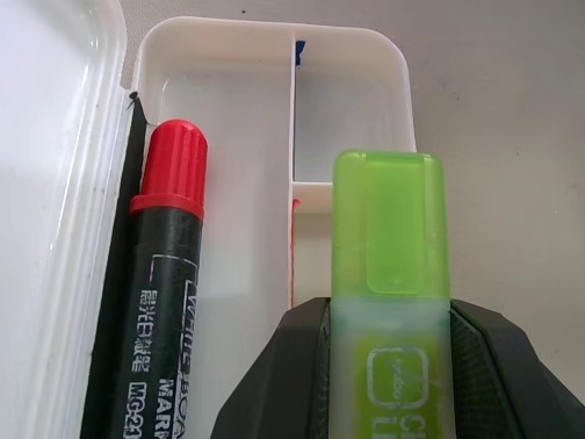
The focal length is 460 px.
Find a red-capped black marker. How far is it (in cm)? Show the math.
Location: (154, 350)
Endpoints: (123, 336), (191, 343)
Size in the image = √((191 - 123)² + (343 - 336)²) = 68 px
Real size ≈ 1.7 cm
Distance = focal length · real size / size in the image = 460 · 1.7 / 68 = 11.5 cm
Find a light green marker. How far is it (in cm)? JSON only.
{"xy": [391, 350], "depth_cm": 8.8}
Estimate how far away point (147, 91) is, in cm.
15.6
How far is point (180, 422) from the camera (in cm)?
11.8
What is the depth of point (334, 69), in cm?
17.0
